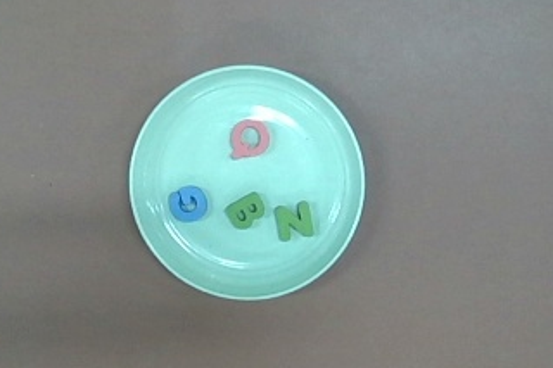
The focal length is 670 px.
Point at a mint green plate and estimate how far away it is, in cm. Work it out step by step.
Location: (246, 173)
Edge pixels: (130, 183), (363, 183)
Size in the image = 363 - 130 = 233 px
Actual size ≈ 19.7 cm
Depth = focal length · actual size / size in the image = 670 · 19.7 / 233 = 56.6 cm
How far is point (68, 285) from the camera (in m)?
0.609
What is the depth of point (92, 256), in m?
0.603
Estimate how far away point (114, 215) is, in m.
0.595
